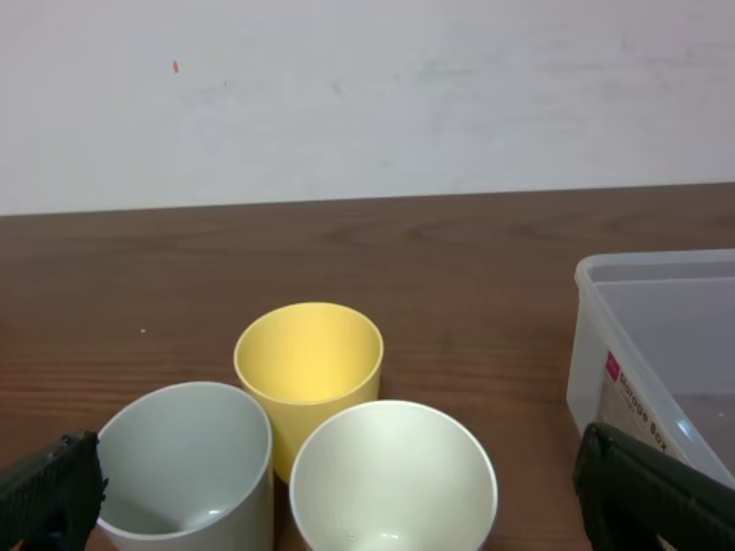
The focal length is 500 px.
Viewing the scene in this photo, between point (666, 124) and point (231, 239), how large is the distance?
492 millimetres

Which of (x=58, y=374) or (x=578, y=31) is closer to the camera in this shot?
(x=58, y=374)

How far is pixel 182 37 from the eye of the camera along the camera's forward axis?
0.51 m

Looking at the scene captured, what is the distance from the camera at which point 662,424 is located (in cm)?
19.3

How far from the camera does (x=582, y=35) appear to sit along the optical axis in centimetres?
51.3

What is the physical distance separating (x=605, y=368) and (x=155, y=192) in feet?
1.76

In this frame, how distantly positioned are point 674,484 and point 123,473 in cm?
22.1

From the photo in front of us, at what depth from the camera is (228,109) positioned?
0.54 meters

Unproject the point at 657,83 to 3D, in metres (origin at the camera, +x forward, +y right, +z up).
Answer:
(0.543, 0.303, 0.202)

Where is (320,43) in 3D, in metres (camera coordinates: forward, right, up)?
(0.504, -0.048, 0.237)

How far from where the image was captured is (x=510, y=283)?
0.44 m

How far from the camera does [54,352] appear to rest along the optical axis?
1.233 ft

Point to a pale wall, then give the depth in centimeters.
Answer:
[340,92], 52.9 centimeters

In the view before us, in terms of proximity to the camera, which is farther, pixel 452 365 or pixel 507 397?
pixel 452 365

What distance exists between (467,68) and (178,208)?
37.5 centimetres

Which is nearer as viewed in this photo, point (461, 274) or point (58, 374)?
point (58, 374)

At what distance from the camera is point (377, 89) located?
0.53m

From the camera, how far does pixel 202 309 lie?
1.387 ft
